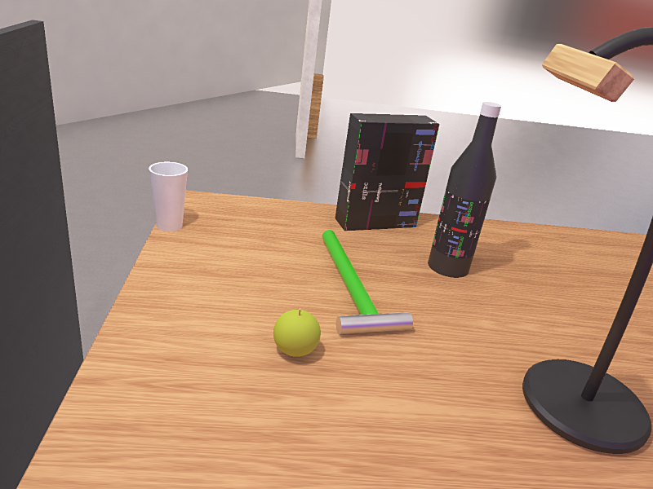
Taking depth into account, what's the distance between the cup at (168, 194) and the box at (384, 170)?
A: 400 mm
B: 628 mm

A

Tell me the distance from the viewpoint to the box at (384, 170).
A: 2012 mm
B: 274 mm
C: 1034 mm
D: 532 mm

C

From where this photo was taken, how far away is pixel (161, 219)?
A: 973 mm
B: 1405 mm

A

